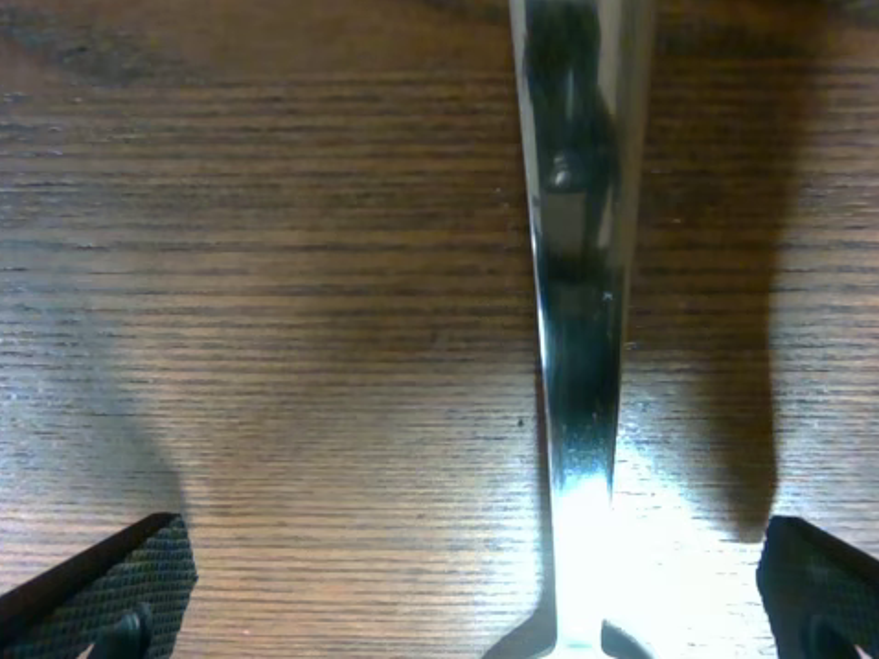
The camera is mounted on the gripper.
Question: What is the depth value of the dull metal spoon (centimetres)? A rough figure will do. Reply in plain English.
Answer: Relative to the camera, the dull metal spoon sits at a depth of 7 cm.

Question: The gripper should point straight at the dull metal spoon. How far must it move in each in-plane direction (centimetres)? A rough figure will do. Reply in plain English.
Answer: The gripper is lined up with the dull metal spoon once it moves 1 cm right and 7 cm up.

